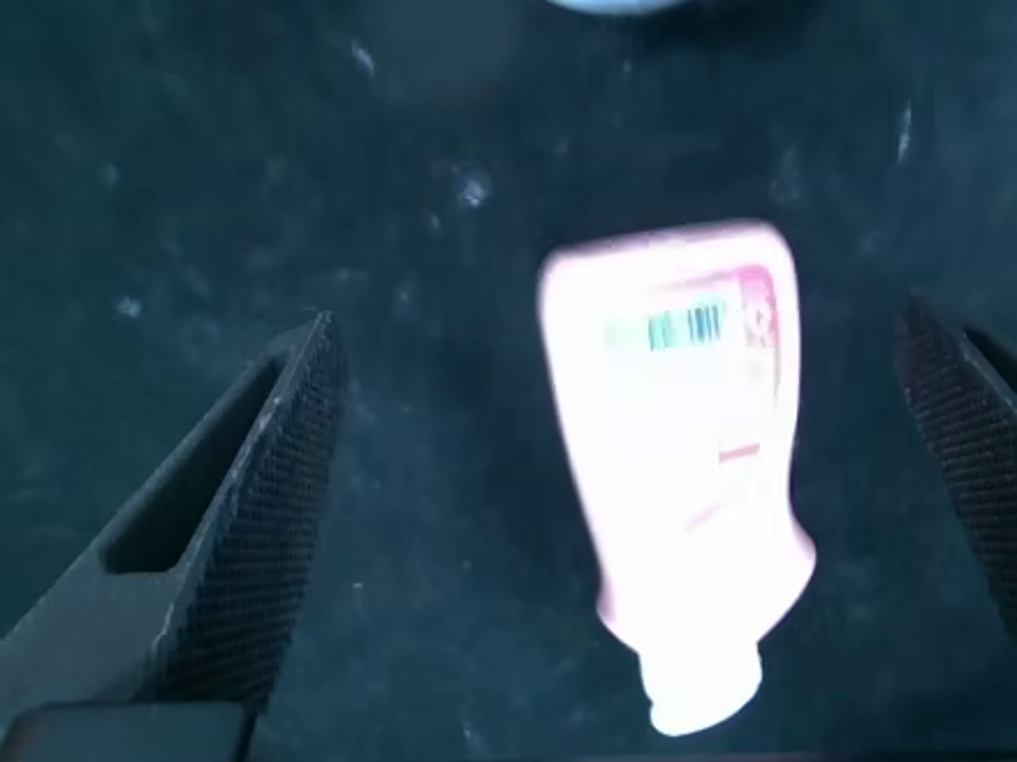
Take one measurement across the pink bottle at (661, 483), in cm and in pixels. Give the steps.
Actual size ≈ 4.4 cm
Endpoints: (582, 499), (789, 458)
Size in pixels = √((789 − 582)² + (499 − 458)²) = 211 px
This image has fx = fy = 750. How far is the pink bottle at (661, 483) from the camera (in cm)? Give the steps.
Depth = focal length × actual size ÷ size in pixels = 750 × 4.4 ÷ 211 = 15.6 cm
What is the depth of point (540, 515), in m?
0.179
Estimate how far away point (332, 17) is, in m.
0.155
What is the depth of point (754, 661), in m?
0.166
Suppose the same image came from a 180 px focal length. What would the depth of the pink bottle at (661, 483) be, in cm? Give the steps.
Depth = focal length × actual size ÷ size in pixels = 180 × 4.4 ÷ 211 = 3.8 cm
